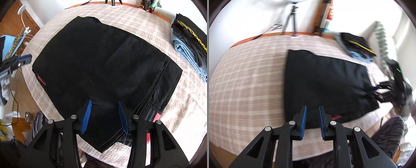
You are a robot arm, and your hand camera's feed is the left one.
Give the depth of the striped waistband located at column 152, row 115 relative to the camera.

approximately 4.2 inches

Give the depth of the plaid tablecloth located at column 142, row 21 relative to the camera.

approximately 8.2 inches

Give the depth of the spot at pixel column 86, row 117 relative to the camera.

approximately 3.3 inches

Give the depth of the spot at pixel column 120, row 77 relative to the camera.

approximately 5.4 inches

